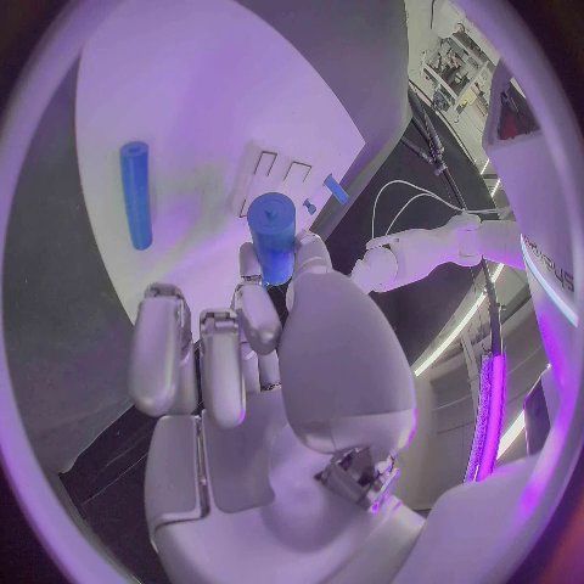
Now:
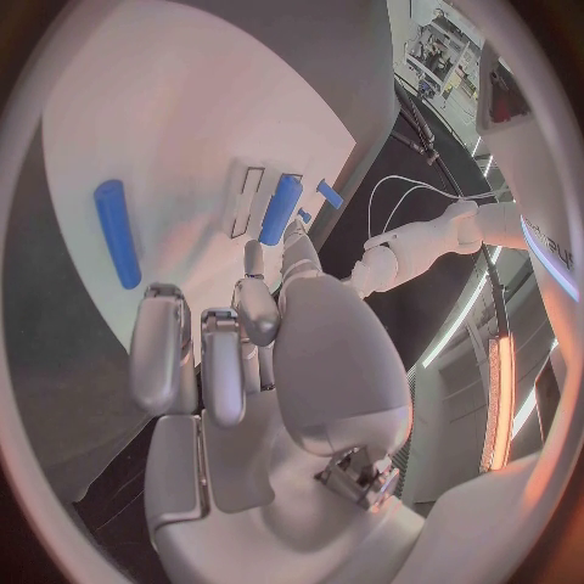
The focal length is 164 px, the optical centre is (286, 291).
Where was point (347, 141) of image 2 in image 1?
[357, 141]
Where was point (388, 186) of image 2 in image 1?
[394, 190]
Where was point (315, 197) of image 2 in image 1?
[322, 190]
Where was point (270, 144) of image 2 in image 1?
[284, 132]
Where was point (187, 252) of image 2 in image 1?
[197, 224]
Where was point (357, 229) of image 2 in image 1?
[360, 228]
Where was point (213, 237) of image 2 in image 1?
[223, 214]
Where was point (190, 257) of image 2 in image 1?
[199, 229]
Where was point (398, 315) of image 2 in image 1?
[394, 319]
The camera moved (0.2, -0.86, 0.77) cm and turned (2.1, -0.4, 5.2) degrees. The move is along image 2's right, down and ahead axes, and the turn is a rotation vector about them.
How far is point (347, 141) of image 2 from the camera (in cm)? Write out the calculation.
Match in image 1: (357, 141)
Lens distortion: too large to triangulate
Depth by eye ≈ 22.3 cm
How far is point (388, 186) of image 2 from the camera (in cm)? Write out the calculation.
Match in image 1: (394, 190)
Lens distortion: too large to triangulate
Depth by eye ≈ 55.1 cm
